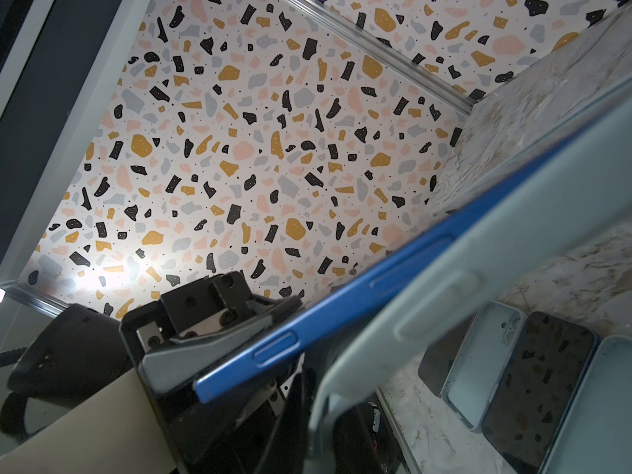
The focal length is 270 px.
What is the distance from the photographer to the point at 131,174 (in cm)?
78.7

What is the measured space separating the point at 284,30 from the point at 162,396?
2.978 feet

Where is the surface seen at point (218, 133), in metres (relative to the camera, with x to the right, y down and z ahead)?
(-0.290, -0.289, 0.791)

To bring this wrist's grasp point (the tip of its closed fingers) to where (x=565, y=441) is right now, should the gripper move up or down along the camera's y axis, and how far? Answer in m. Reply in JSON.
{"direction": "down", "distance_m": 0.120}

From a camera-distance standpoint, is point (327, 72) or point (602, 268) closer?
point (602, 268)

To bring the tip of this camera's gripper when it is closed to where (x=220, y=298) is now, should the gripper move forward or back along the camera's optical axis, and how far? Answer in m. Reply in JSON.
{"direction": "forward", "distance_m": 0.072}

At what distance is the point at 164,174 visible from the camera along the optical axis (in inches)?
31.12

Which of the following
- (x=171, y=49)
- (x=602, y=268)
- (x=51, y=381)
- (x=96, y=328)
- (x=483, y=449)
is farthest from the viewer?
(x=171, y=49)

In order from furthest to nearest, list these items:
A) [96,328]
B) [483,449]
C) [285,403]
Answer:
[483,449], [96,328], [285,403]

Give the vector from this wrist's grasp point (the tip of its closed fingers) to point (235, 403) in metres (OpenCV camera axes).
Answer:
(-0.032, 0.011, 0.010)

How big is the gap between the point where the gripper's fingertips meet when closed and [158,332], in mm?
101

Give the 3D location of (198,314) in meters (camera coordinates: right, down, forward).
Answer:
(-0.070, 0.043, 0.160)

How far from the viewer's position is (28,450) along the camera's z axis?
3.82 inches

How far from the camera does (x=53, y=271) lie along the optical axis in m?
0.770

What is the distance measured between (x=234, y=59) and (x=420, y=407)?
0.918 meters

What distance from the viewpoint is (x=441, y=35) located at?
638mm

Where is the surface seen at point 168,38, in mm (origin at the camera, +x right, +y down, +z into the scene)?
(-428, -542, 772)

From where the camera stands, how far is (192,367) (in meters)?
0.113

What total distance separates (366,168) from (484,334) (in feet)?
1.802

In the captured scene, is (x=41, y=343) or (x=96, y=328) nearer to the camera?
(x=41, y=343)

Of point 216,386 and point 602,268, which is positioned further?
point 602,268

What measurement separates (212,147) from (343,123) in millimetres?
395

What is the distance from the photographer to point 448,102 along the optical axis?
780mm

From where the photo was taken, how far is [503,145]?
521 mm

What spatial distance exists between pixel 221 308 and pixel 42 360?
0.108m

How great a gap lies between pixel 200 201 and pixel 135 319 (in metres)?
0.711

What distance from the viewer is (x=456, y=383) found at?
1.219ft
